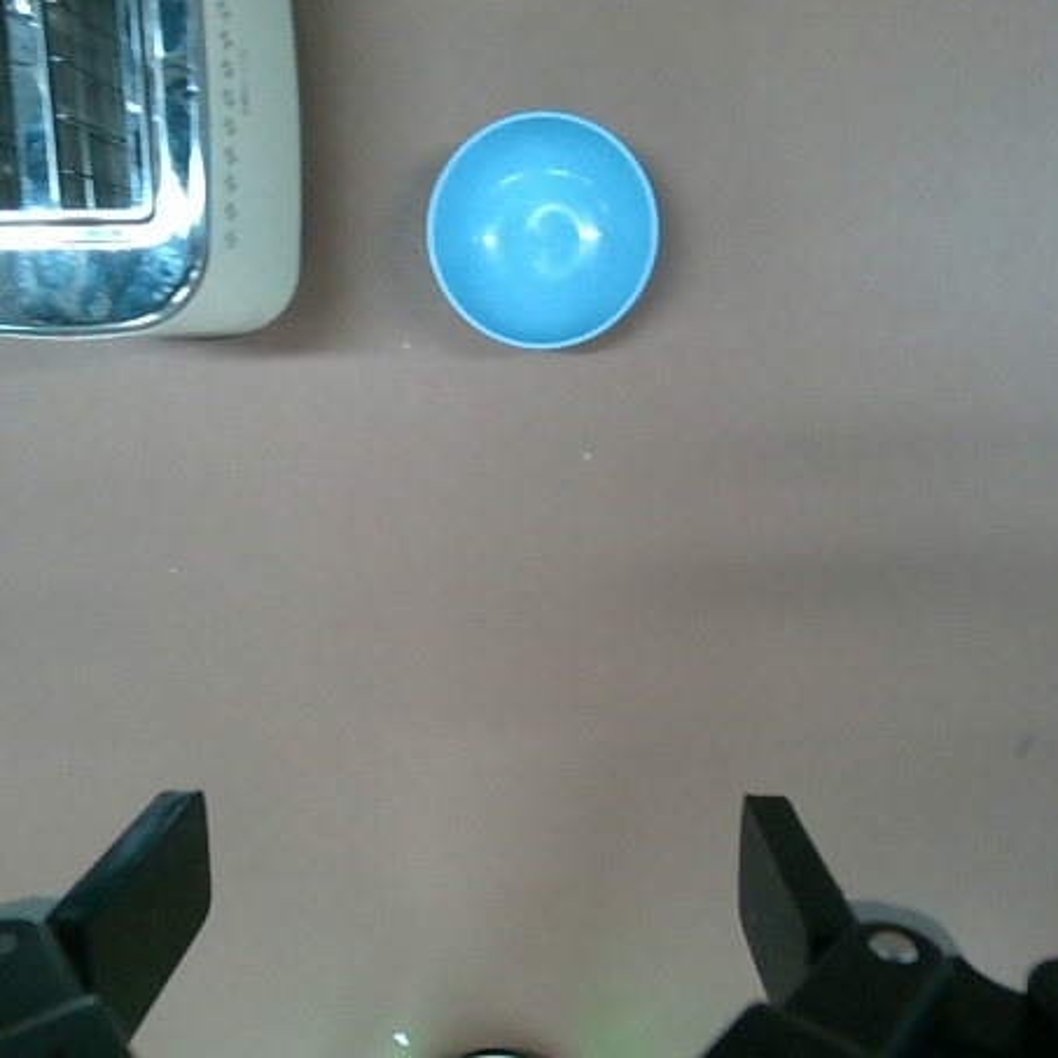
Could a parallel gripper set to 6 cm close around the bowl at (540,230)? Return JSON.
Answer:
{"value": false}
